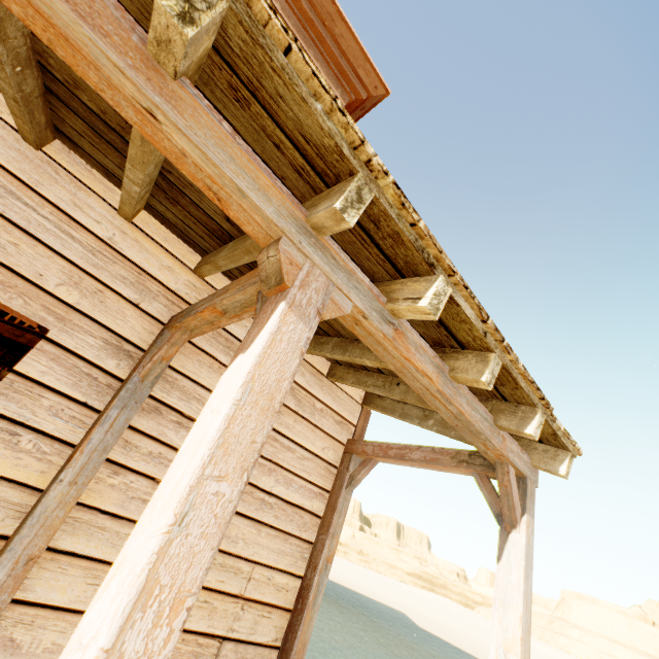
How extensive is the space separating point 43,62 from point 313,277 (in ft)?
6.11

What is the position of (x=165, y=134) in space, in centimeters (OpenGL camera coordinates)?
(-54, 64, -109)

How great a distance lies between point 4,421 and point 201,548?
6.71ft

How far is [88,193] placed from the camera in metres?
2.56

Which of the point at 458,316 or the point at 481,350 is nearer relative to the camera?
the point at 458,316

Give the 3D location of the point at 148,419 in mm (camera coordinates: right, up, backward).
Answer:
(-1415, -705, -2580)

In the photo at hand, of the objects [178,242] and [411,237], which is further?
[178,242]

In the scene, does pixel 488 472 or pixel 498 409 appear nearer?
pixel 498 409

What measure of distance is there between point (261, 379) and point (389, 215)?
2.69 feet

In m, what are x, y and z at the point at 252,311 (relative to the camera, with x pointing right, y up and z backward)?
(-0.43, 0.10, -1.87)

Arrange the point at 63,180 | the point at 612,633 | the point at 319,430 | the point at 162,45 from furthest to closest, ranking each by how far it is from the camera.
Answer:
the point at 612,633
the point at 319,430
the point at 63,180
the point at 162,45

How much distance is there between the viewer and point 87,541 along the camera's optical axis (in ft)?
7.25

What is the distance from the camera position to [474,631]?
33.7 meters

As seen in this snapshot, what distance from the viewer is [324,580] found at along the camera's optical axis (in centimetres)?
324

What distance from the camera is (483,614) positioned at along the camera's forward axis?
72625 millimetres

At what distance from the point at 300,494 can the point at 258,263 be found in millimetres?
2849

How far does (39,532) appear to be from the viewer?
195cm

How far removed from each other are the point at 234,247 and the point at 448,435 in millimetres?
2592

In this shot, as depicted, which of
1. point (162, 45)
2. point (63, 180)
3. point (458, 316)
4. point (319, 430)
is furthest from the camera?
point (319, 430)

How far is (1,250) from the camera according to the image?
85.2 inches

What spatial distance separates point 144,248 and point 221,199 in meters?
1.93

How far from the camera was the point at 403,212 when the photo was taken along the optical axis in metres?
1.34

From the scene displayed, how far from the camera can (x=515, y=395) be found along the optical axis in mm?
2133
